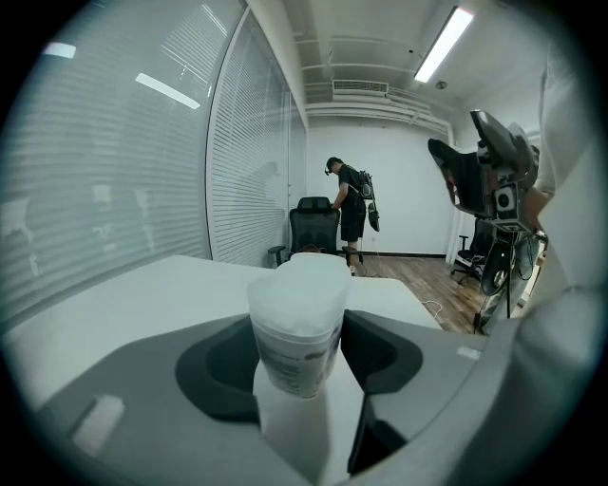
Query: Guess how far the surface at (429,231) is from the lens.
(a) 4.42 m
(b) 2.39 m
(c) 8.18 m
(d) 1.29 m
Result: b
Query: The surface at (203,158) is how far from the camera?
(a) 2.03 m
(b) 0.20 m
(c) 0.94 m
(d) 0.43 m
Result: d
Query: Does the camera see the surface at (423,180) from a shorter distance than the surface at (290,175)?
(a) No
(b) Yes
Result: a
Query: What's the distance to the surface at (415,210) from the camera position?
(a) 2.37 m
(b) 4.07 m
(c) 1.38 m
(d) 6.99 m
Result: a
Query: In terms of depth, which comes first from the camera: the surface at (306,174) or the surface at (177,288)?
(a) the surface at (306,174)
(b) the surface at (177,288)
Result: b
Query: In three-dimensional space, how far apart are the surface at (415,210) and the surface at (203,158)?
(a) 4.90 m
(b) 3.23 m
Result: b
